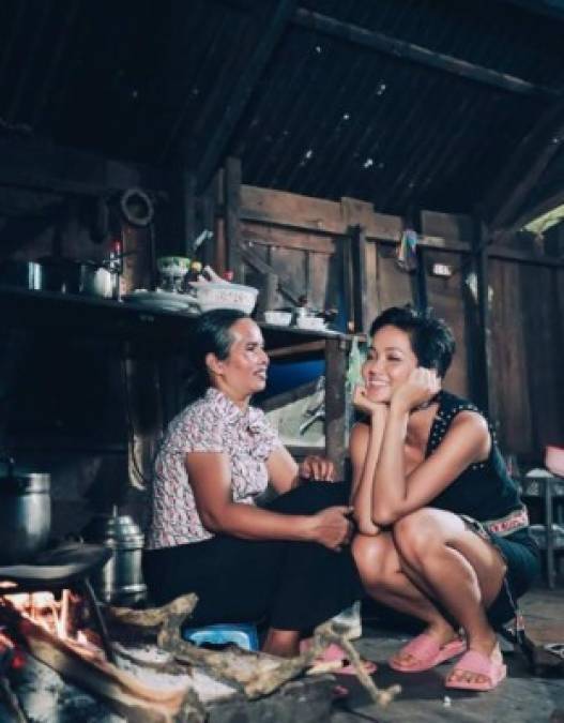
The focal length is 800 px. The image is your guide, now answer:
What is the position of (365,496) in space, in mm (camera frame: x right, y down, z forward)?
(344, 555, 3289)

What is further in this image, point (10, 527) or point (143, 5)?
point (143, 5)

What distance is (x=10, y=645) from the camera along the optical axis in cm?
236

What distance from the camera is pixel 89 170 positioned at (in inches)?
234

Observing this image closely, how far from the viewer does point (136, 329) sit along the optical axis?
17.5 feet

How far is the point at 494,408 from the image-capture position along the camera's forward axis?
7512 mm

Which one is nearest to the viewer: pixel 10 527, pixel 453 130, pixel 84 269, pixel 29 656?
pixel 29 656

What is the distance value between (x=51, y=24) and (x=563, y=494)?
551 centimetres

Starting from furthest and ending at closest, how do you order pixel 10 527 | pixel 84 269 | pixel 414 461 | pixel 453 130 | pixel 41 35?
pixel 453 130 → pixel 41 35 → pixel 84 269 → pixel 414 461 → pixel 10 527

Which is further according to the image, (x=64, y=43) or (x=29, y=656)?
(x=64, y=43)

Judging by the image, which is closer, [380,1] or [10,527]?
[10,527]

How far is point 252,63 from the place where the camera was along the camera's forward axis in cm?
569

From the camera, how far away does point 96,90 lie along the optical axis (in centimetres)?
576

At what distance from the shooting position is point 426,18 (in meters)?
6.36

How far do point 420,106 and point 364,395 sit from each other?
4.23m

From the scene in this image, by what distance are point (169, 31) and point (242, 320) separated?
2.98 metres

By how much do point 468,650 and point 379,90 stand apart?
4.79m

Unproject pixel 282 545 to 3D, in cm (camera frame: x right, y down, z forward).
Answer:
(0, 74, 320)

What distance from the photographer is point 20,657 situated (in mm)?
2295

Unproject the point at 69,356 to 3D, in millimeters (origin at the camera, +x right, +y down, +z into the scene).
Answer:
(-1517, -38, 5691)

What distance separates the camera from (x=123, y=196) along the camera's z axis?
5.87 metres

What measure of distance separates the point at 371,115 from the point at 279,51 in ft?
3.60

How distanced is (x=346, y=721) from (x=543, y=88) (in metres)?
6.08
